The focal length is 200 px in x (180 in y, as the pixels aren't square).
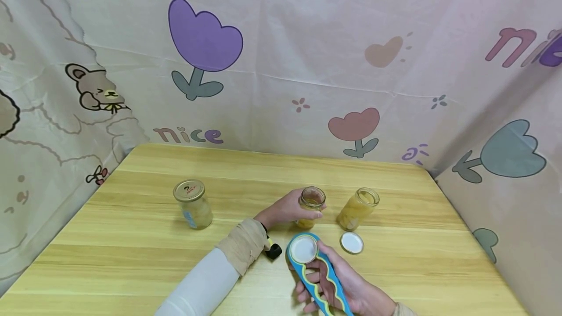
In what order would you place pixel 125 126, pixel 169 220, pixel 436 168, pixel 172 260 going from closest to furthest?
pixel 172 260, pixel 169 220, pixel 125 126, pixel 436 168

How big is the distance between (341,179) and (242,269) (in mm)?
405

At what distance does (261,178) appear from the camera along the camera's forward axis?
2.017ft

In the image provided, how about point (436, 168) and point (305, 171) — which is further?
point (436, 168)

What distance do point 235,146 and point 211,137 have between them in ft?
0.265

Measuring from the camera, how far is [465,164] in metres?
0.586

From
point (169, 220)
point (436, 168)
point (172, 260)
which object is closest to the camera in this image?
point (172, 260)

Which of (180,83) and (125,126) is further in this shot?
(125,126)

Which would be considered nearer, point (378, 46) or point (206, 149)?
point (378, 46)

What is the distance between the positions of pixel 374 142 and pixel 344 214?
12.43 inches

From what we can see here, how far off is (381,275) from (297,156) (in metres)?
0.427

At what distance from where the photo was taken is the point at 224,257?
1.199 ft

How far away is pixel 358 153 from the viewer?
0.712 meters

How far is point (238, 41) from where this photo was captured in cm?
41.7

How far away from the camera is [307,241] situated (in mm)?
438

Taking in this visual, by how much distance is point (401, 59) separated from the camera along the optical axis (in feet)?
1.498

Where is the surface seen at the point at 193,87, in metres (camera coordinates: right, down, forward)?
(-0.228, -0.188, 0.498)

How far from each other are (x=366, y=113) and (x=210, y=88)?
16.60 inches

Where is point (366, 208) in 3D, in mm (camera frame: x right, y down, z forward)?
(175, 125, 448)

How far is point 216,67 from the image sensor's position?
456mm

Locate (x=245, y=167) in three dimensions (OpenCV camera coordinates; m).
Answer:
(-0.128, 0.036, 0.642)

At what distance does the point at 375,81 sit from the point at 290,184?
1.242ft

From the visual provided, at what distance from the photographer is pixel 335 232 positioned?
0.508 m
